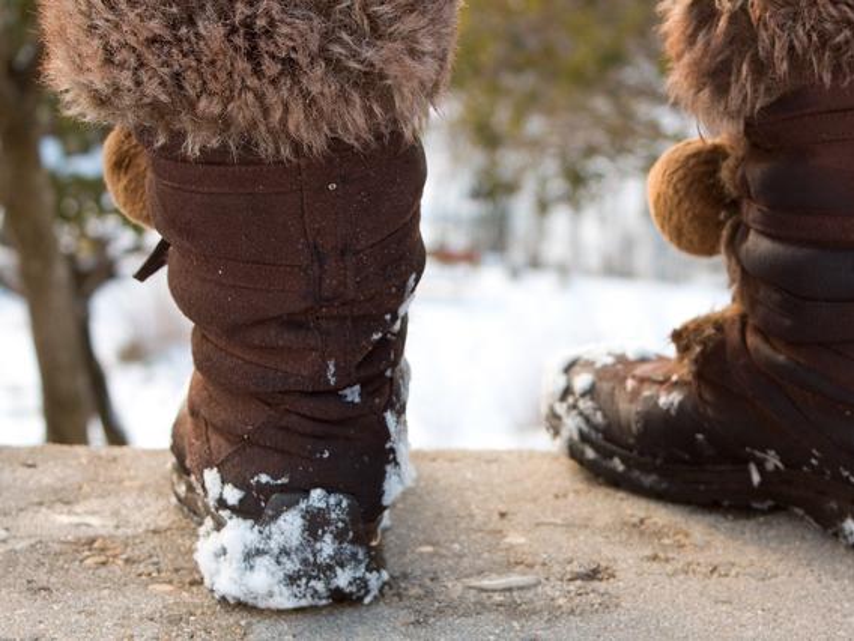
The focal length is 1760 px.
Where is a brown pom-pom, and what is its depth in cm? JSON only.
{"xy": [692, 196], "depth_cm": 90.7}
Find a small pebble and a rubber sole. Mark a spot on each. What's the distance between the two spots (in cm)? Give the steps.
Small pebble: at (505, 583), depth ~ 81.6 cm
Rubber sole: at (851, 507), depth ~ 84.8 cm
Difference across the image ~ 16.9 cm
Depth difference = 84.8 - 81.6 = 3.2 cm
Straight-line distance = sqrt(difference across the image**2 + depth difference**2) = sqrt(16.9**2 + 3.2**2) = 17.2 cm
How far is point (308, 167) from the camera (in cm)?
74.9
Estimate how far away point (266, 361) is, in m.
0.771
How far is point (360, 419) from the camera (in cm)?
79.2
